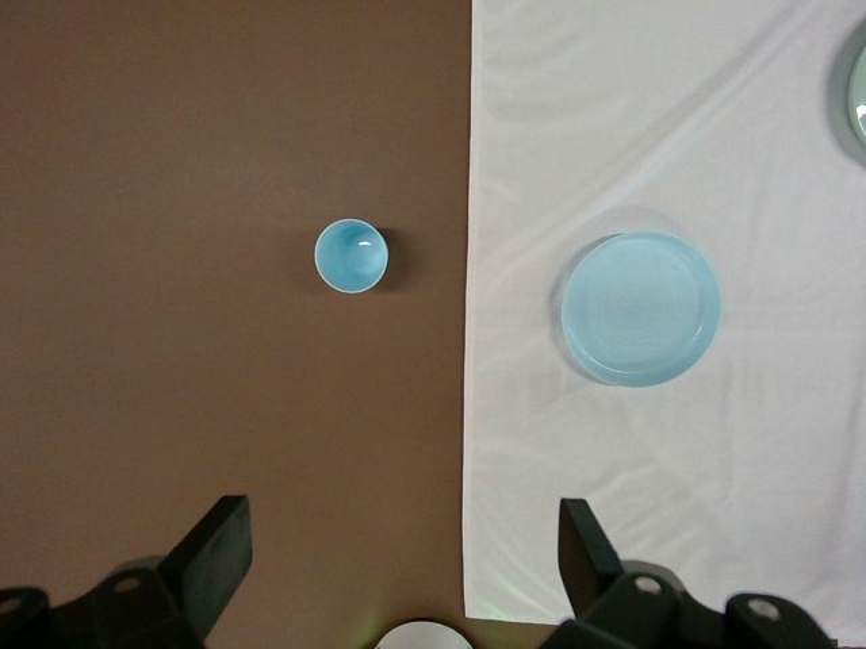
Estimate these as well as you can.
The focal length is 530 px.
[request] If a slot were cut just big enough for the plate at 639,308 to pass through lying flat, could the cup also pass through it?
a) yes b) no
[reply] a
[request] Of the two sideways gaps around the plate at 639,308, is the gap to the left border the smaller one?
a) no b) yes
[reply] a
